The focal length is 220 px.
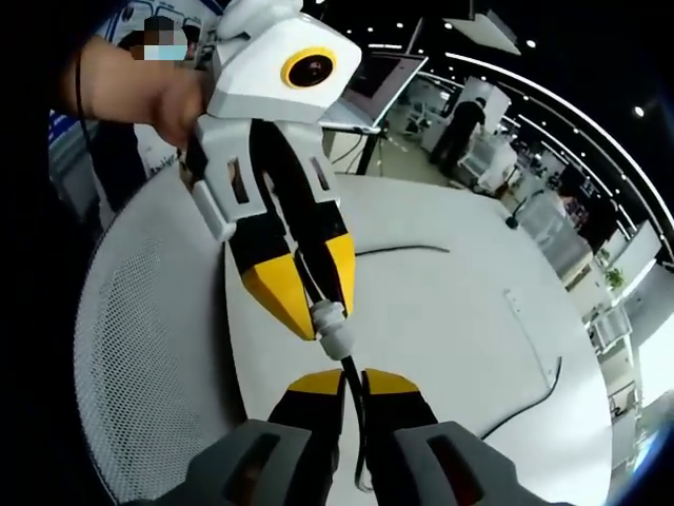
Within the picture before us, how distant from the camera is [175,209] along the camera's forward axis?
230 mm

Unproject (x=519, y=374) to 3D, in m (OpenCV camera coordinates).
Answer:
(0.358, 0.231, 0.311)

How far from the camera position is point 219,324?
0.26 metres

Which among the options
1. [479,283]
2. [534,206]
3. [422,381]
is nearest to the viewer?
[422,381]

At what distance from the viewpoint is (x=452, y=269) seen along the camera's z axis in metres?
0.45

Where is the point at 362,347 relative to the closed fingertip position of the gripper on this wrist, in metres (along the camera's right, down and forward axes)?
(0.019, 0.054, 0.163)

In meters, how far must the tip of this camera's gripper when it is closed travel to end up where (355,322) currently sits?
0.19

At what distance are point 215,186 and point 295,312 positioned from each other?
69 millimetres

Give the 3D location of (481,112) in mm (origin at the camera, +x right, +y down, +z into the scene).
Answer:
(1932, -2130, 2199)

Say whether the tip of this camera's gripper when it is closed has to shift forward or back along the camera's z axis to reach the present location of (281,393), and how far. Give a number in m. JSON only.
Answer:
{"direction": "forward", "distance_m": 0.096}

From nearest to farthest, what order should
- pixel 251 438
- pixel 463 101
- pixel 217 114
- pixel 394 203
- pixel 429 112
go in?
pixel 251 438 < pixel 217 114 < pixel 394 203 < pixel 463 101 < pixel 429 112

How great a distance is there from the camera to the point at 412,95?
3.96 metres

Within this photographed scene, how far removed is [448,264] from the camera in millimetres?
458

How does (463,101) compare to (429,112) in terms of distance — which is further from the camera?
(429,112)

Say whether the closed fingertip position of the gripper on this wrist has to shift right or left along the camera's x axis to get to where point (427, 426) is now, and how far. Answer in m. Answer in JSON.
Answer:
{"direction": "right", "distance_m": 0.021}

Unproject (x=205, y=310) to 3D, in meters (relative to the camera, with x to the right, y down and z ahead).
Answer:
(-0.190, 0.065, 0.256)

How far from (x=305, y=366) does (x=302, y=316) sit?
0.595 ft

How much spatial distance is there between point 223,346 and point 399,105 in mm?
5530

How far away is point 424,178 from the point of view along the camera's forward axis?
272.8cm

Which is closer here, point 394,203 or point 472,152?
point 394,203

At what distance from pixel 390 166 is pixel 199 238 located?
2783 mm

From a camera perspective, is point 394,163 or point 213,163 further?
point 394,163

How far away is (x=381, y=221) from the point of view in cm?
48.7

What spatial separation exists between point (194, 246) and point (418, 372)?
1.206ft

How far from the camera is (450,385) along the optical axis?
0.28 m

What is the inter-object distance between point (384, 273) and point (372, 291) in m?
0.05

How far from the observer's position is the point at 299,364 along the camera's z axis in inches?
9.90
